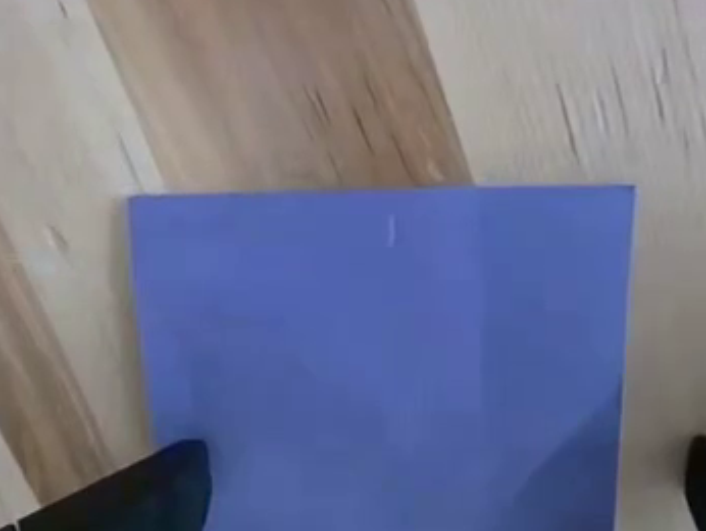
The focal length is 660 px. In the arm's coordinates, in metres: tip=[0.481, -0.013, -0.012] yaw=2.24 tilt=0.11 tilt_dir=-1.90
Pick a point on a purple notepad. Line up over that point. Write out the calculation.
Purple notepad: pixel (382, 403)
Spot straight below the gripper: (458, 469)
Gap right in the picture ~ -0.012 m
Gap up in the picture ~ 0.014 m
Picture right, in the arm's axes = (cos(yaw), sin(yaw)) = (cos(2.24), sin(2.24)) = (-0.620, 0.784)
Picture up, in the arm's axes = (-sin(yaw), cos(yaw)) = (-0.784, -0.620)
Move = gap right * picture right + gap up * picture up = -0.012 * (-0.620, 0.784) + 0.014 * (-0.784, -0.620) = (-0.004, -0.018) m
Target = tip + move = (0.481, -0.013) + (-0.004, -0.018) = (0.477, -0.031) m
Length of the move = sqrt((-0.004)**2 + (-0.018)**2) = 0.018 m
Already lined up (within 0.02 m)? 0.018 < 0.02, so yes
